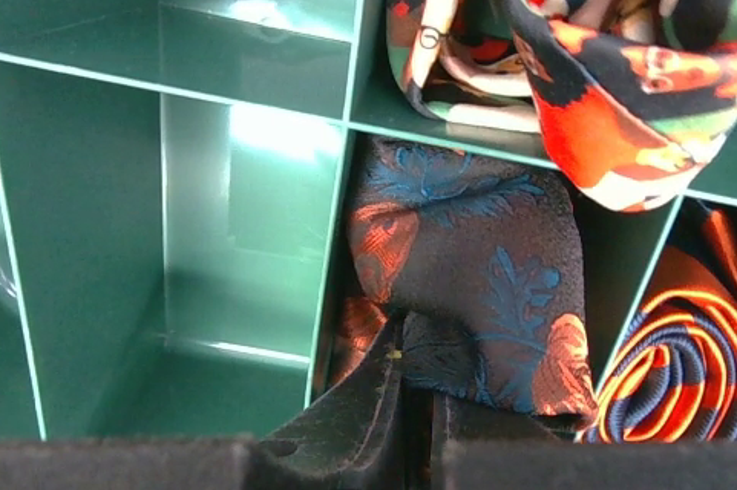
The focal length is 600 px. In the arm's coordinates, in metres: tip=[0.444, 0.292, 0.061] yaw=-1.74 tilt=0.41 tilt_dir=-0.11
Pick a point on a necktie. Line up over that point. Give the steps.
Necktie: pixel (610, 14)
Where the gripper would land: (433, 253)
Gap right in the image ≈ 0.033 m
Gap up in the image ≈ 0.075 m
Image right, in the arm's axes = (cos(yaw), sin(yaw)) = (cos(-1.74), sin(-1.74)) = (-0.168, -0.986)
Image up, in the arm's axes = (-sin(yaw), cos(yaw)) = (0.986, -0.168)
Move = gap right × image right + gap up × image up = 0.033 × (-0.168, -0.986) + 0.075 × (0.986, -0.168) = (0.068, -0.045) m
New position = tip + move = (0.444, 0.292) + (0.068, -0.045) = (0.512, 0.247) m
Length of the move = √(0.068² + (-0.045)²) = 0.082 m
Already lined up (within 0.02 m)? 0.082 ≥ 0.02, so no
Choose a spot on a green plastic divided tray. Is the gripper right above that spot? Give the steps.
Green plastic divided tray: pixel (172, 68)
Where the gripper would land: (433, 253)
Gap right in the image ≈ -0.046 m
Gap up in the image ≈ 0.065 m
Image right, in the arm's axes = (cos(yaw), sin(yaw)) = (cos(-1.74), sin(-1.74)) = (-0.168, -0.986)
Image up, in the arm's axes = (-sin(yaw), cos(yaw)) = (0.986, -0.168)
Move = gap right × image right + gap up × image up = -0.046 × (-0.168, -0.986) + 0.065 × (0.986, -0.168) = (0.072, 0.034) m
New position = tip + move = (0.444, 0.292) + (0.072, 0.034) = (0.516, 0.326) m
Length of the move = √(0.072² + 0.034²) = 0.080 m
Lined up (within 0.02 m)? 0.080 ≥ 0.02, so no
